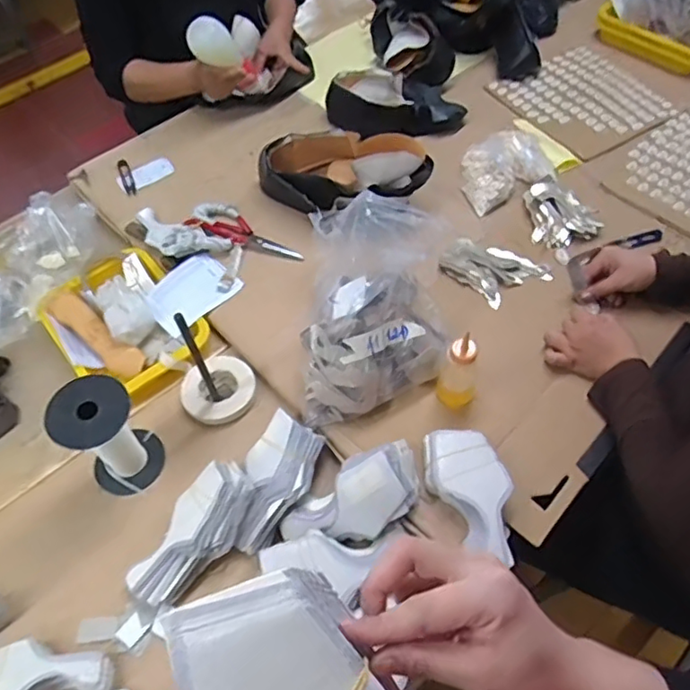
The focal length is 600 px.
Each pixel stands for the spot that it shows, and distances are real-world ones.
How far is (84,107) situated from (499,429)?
2118 millimetres

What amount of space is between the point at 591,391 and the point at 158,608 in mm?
634

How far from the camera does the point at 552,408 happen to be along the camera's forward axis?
2.756 ft

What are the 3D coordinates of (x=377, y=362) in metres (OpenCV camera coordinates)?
(0.043, 0.023, 0.806)

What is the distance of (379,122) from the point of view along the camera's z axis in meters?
1.138

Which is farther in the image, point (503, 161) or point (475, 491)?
point (503, 161)

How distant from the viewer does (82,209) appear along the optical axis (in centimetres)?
103.4

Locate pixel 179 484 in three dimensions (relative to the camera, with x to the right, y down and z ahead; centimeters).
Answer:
(-22.8, 19.3, 82.9)

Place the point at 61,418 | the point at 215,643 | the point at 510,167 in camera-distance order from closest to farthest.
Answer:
the point at 215,643 → the point at 61,418 → the point at 510,167

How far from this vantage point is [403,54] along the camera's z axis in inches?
48.63

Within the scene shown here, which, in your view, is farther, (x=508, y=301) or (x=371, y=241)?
(x=508, y=301)

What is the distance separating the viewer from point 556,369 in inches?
34.61

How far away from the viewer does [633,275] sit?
89.3cm

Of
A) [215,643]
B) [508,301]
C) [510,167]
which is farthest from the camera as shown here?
[510,167]

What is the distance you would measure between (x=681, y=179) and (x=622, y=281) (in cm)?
36.8

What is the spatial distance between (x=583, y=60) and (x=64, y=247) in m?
1.140

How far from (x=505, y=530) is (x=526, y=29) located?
41.65 inches

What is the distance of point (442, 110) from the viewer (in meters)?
1.167

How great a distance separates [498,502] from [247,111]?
35.38 inches

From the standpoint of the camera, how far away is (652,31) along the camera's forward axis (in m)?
1.324

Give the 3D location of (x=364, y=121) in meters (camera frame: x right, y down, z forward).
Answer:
(0.038, -0.426, 1.153)

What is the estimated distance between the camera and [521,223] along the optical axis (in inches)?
41.08

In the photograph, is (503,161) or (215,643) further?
(503,161)
